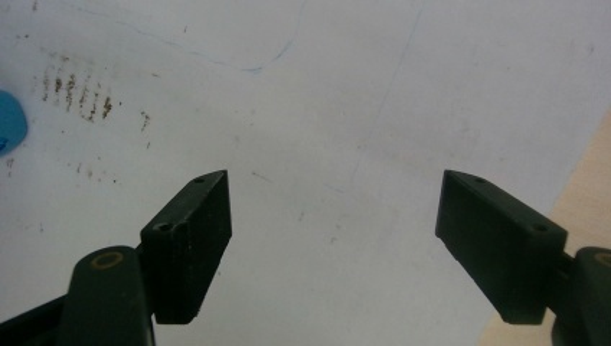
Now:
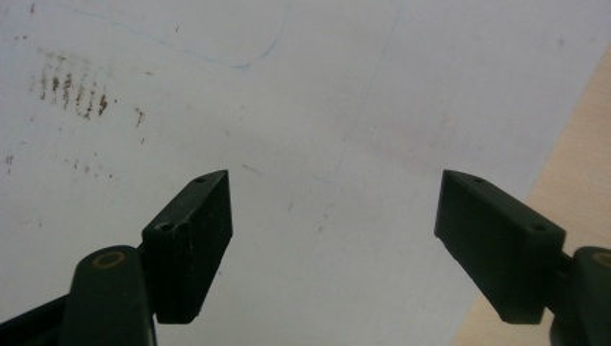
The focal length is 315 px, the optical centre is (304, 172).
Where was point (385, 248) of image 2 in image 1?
[400, 261]
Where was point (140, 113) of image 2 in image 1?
[146, 116]
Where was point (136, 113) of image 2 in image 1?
[141, 116]
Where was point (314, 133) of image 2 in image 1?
[328, 140]
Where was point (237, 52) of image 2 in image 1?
[247, 55]
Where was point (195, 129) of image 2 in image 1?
[203, 134]
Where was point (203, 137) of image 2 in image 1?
[211, 143]
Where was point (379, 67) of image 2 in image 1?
[397, 72]
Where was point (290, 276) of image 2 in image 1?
[300, 287]
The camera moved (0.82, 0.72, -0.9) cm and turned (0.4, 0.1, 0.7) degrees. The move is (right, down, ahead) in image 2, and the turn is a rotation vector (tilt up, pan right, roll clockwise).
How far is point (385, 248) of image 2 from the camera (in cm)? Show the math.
Match in image 1: (400, 261)
Lens distortion: small
Corrected for the turn = (400, 261) rotated by (-0.4, -0.1, -0.7) degrees = (401, 262)
Disparity in x = 401 − 385 = 16 px
Pixels from centre = 401 − 304 = 97 px
Depth = (focal length × move right − pixels from centre × move ahead) ÷ disparity = (315 × 0.82 − 97 × (-0.9)) ÷ 16 = (258.3 − (-87.3)) ÷ 16 = 345.6 ÷ 16 = 21.6 cm
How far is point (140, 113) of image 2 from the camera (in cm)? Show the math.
Match in image 1: (146, 116)
Lens distortion: small
Corrected for the turn = (146, 116) rotated by (-0.4, -0.1, -0.7) degrees = (145, 120)
Disparity in y = 120 − 113 = 7 px, too small to triangulate
Depth by eye ≈ 24.2 cm
